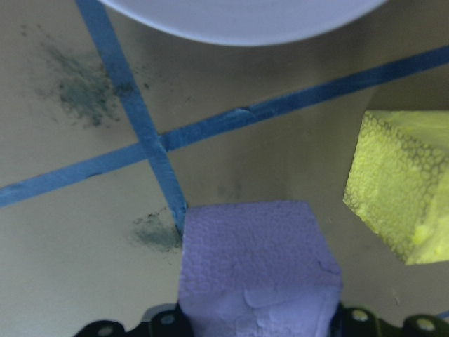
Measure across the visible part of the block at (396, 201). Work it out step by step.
True size ≈ 7.6 cm
Opposite edges: (396, 111), (396, 253)
Apparent size = 253 - 111 = 142 px
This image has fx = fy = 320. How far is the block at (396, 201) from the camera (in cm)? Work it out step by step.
Depth = focal length * true size / apparent size = 320 * 7.6 / 142 = 17.1 cm
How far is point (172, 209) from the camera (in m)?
0.186
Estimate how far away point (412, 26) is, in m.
0.161
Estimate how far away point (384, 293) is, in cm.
25.9
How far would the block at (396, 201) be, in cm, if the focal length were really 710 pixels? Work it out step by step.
Depth = focal length * true size / apparent size = 710 * 7.6 / 142 = 38.0 cm
